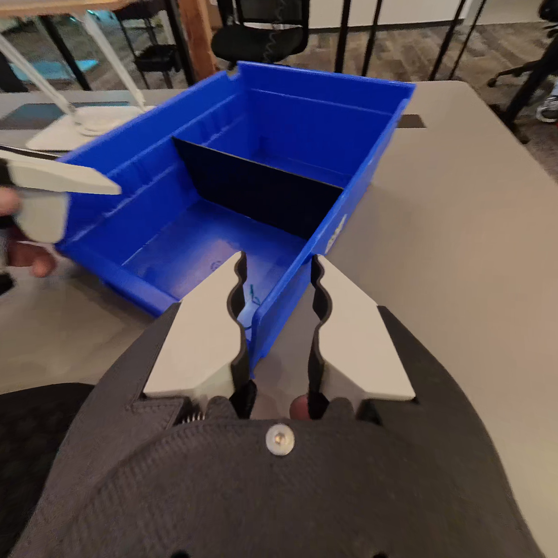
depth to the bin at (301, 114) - 29cm
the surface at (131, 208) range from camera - 24cm
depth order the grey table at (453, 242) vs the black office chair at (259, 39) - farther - The black office chair
